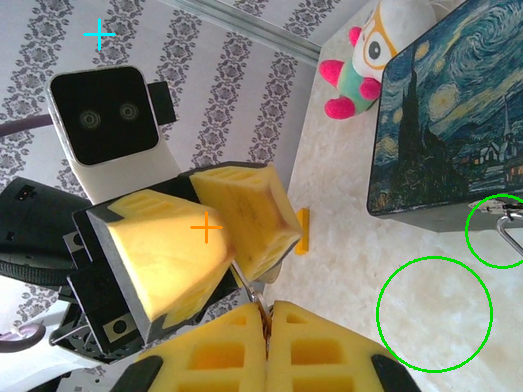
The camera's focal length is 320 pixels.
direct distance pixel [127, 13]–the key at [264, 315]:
86.6 cm
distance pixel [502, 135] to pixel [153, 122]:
21.7 cm
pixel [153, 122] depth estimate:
16.9 cm
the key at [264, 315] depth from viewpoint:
8.2 cm
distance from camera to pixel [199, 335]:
7.2 cm
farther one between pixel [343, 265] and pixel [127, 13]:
Pixel [127, 13]
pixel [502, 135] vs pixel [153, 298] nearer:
Pixel [153, 298]
